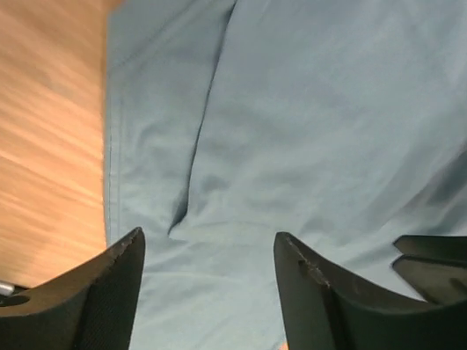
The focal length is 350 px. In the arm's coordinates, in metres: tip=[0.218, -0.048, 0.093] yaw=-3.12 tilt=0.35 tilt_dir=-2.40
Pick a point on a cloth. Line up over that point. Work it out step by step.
Cloth: pixel (327, 113)
Where the gripper would land: (177, 147)
Offset right in the image ≈ 0.099 m
Offset up in the image ≈ 0.012 m
Image right, in the arm's axes = (cos(yaw), sin(yaw)) = (cos(-3.12), sin(-3.12)) = (-1.000, -0.022)
Image up, in the arm's axes = (-sin(yaw), cos(yaw)) = (0.022, -1.000)
Move = offset right × image right + offset up × image up = 0.099 × (-1.000, -0.022) + 0.012 × (0.022, -1.000) = (-0.099, -0.014) m
Target = tip + move = (0.218, -0.048) + (-0.099, -0.014) = (0.119, -0.062) m
Length of the move = √((-0.099)² + (-0.014)²) = 0.100 m
Lined up already (within 0.02 m)? 0.100 ≥ 0.02, so no
